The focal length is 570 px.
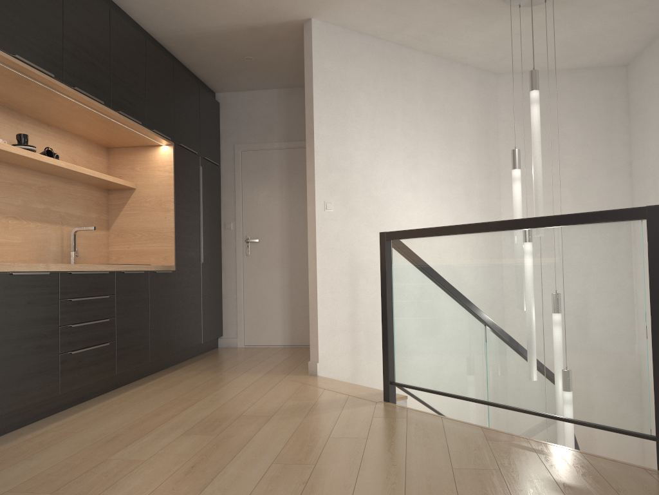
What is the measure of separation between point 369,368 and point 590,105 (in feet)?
11.1

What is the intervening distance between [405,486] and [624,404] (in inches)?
38.0

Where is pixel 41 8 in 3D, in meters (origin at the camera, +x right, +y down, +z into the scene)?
(-1.58, -1.31, 3.14)

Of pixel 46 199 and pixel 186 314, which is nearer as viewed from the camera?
pixel 46 199

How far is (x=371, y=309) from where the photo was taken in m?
4.57

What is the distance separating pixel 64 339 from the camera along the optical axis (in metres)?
3.27

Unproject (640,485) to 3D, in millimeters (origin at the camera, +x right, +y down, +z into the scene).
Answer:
(1096, 838, 2011)

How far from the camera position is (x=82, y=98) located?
355 cm

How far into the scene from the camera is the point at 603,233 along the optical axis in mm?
2352

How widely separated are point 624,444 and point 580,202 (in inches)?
91.7

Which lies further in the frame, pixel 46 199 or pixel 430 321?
pixel 46 199

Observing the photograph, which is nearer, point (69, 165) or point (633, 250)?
point (633, 250)

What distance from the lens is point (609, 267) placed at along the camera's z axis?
2335mm

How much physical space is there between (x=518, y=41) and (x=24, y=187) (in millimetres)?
4053

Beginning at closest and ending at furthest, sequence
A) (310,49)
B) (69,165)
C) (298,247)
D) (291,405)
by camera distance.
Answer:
(291,405) < (69,165) < (310,49) < (298,247)

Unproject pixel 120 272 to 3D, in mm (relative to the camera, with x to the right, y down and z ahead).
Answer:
(-1432, 170, 3915)

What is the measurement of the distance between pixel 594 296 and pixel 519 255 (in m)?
0.40

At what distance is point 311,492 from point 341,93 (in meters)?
3.23

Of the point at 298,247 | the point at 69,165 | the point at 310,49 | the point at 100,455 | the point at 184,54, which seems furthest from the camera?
the point at 298,247

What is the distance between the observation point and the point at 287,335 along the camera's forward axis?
5.90 meters

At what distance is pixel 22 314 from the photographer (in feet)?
9.56

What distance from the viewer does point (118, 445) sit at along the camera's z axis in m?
2.61

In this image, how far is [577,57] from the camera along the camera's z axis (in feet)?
17.4
